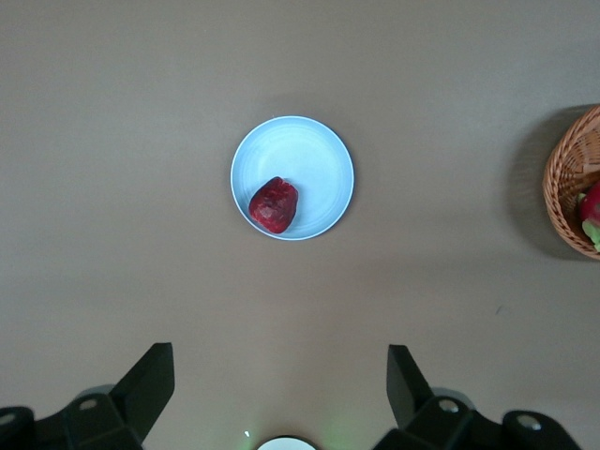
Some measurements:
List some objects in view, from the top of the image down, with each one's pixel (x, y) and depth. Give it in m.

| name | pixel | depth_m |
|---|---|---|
| light blue plate | [305, 152] | 0.595 |
| brown wicker basket | [573, 167] | 0.552 |
| dark red fruit | [273, 206] | 0.548 |

